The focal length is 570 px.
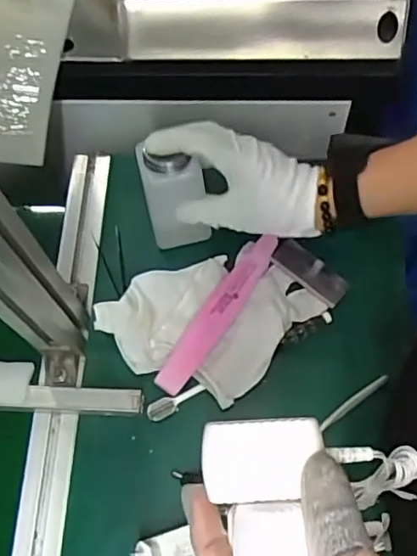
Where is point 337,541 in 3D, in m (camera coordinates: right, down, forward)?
(0.055, 0.112, 0.234)

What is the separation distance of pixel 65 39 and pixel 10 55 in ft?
0.196

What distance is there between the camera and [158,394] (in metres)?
0.503

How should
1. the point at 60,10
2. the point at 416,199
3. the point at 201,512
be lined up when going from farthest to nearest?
the point at 60,10 → the point at 416,199 → the point at 201,512

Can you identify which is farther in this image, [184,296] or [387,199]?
[184,296]

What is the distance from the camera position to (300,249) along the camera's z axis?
1.794ft

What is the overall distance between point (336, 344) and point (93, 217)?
0.269 m

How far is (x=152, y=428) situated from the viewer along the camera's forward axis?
492 millimetres

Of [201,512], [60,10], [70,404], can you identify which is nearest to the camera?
[201,512]

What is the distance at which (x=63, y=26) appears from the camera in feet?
2.053

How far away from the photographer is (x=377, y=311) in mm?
522

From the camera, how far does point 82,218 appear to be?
58.5 centimetres

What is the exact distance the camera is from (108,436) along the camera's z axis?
0.494 m

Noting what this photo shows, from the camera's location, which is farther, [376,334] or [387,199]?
[376,334]

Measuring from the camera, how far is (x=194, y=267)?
55.1 cm

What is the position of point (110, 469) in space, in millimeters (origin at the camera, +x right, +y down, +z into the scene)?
(-84, 166, 486)

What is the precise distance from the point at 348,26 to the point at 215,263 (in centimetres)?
56.4

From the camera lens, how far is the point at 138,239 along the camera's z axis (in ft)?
1.849

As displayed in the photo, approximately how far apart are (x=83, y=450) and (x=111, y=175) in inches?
11.03

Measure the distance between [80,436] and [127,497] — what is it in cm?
6.8

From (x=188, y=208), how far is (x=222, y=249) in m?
0.081

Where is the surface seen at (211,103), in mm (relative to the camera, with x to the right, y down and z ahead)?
(4, -200, 668)
